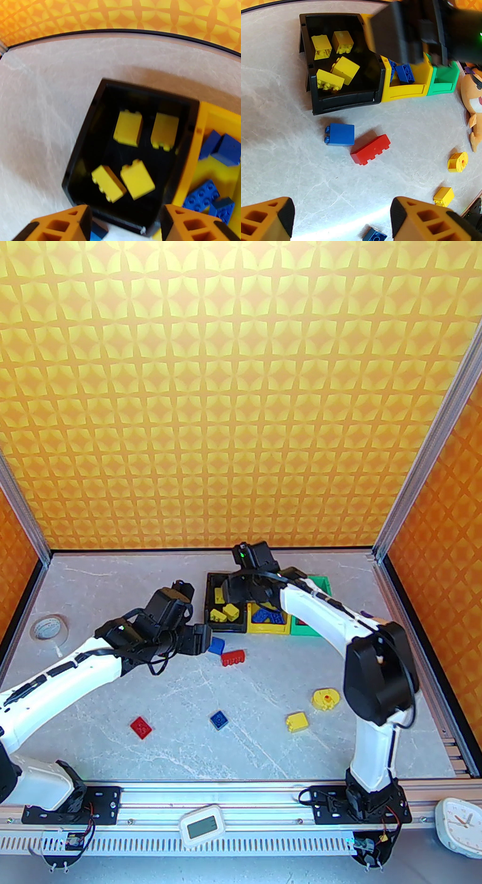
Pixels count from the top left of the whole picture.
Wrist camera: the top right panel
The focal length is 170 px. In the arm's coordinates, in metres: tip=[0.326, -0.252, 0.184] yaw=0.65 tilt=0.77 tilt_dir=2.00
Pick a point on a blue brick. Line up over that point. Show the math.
Blue brick: at (340, 134)
Going straight down, the gripper lands at: (308, 178)
Gap right in the picture ~ 0.046 m
Gap up in the picture ~ 0.068 m
Picture right, in the arm's axes = (cos(yaw), sin(yaw)) = (cos(0.65), sin(0.65)) = (0.796, 0.605)
Picture up, in the arm's axes = (-sin(yaw), cos(yaw)) = (-0.605, 0.796)
Move = gap right * picture right + gap up * picture up = 0.046 * (0.796, 0.605) + 0.068 * (-0.605, 0.796) = (-0.005, 0.082) m
New position = tip + move = (0.326, -0.252) + (-0.005, 0.082) = (0.321, -0.170) m
Distance to move = sqrt((-0.005)**2 + 0.082**2) = 0.082 m
Lined up before the move (within 0.02 m)? 0.082 >= 0.02, so no
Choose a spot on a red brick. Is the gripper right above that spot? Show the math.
Red brick: at (371, 149)
Going straight down, the gripper lands at: (308, 178)
Gap right in the picture ~ 0.095 m
Gap up in the picture ~ 0.046 m
Picture right, in the arm's axes = (cos(yaw), sin(yaw)) = (cos(0.65), sin(0.65)) = (0.796, 0.605)
Picture up, in the arm's axes = (-sin(yaw), cos(yaw)) = (-0.605, 0.796)
Move = gap right * picture right + gap up * picture up = 0.095 * (0.796, 0.605) + 0.046 * (-0.605, 0.796) = (0.048, 0.094) m
New position = tip + move = (0.326, -0.252) + (0.048, 0.094) = (0.374, -0.158) m
Distance to move = sqrt(0.048**2 + 0.094**2) = 0.106 m
Lined up (within 0.02 m)? 0.106 >= 0.02, so no
